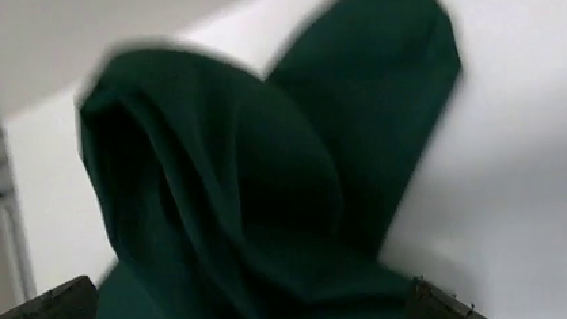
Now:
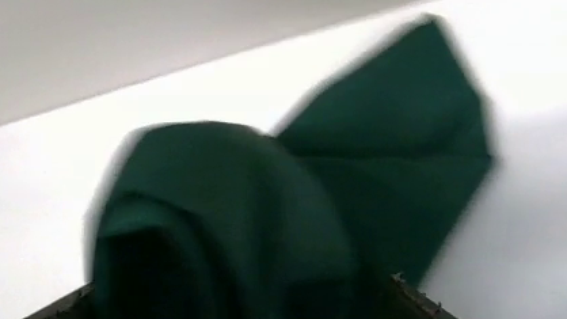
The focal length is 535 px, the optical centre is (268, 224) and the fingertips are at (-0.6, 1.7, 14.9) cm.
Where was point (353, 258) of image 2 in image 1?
[333, 166]
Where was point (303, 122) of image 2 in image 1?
[290, 58]
